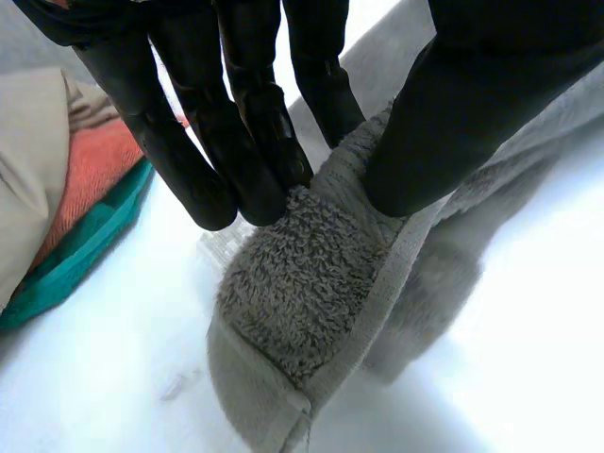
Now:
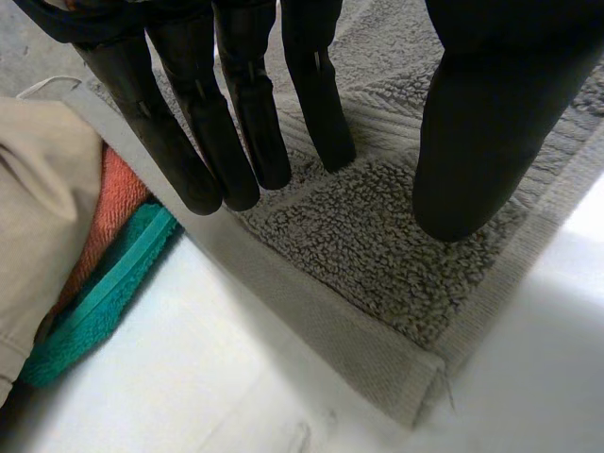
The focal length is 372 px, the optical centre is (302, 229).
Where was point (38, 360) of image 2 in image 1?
[9, 311]
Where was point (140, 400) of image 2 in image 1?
[84, 348]
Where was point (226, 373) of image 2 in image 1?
[144, 338]
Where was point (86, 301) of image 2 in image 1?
[48, 276]
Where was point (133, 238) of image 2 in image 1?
[88, 229]
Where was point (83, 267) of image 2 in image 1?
[47, 247]
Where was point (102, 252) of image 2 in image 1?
[62, 236]
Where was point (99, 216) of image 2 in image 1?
[63, 210]
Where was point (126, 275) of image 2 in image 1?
[82, 260]
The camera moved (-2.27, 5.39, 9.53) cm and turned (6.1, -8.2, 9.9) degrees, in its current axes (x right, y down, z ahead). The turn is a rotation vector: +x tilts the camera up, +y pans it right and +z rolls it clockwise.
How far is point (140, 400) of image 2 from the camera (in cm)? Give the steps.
In image 1: (84, 348)
Lens distortion: small
Without the rotation = (84, 348) rotated by (-6.1, 8.2, -9.9) degrees = (168, 415)
Parallax in x = 168 - 140 = 28 px
Pixels from centre = 168 - 302 = -134 px
Depth = (focal length * move right - pixels from centre * move ahead) / parallax = (372 * (-2.27) - (-134) * 9.53) / 28 = (-844.44 - (-1277.02)) / 28 = 432.58 / 28 = 15.4 cm
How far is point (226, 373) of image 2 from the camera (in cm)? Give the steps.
In image 1: (144, 338)
Lens distortion: small
Without the rotation = (144, 338) rotated by (-6.1, 8.2, -9.9) degrees = (222, 398)
Parallax in y = 398 - 373 = 25 px
Pixels from centre = 398 - 229 = 169 px
Depth = (focal length * move down - pixels from centre * move ahead) / parallax = (372 * 5.39 - 169 * 9.53) / 25 = (2005.08 - 1610.57) / 25 = 394.51 / 25 = 15.8 cm
